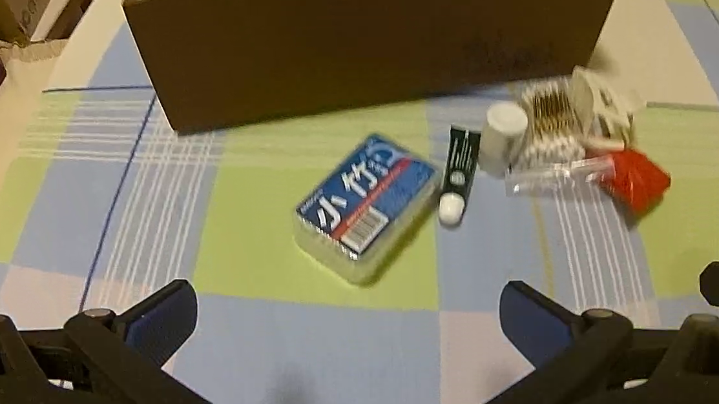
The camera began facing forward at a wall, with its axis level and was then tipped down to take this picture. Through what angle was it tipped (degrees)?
58°
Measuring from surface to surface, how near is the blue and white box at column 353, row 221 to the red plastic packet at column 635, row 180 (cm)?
11.4 cm
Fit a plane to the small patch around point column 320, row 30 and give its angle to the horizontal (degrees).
89°
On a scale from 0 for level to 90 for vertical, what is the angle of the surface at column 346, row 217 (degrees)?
2°
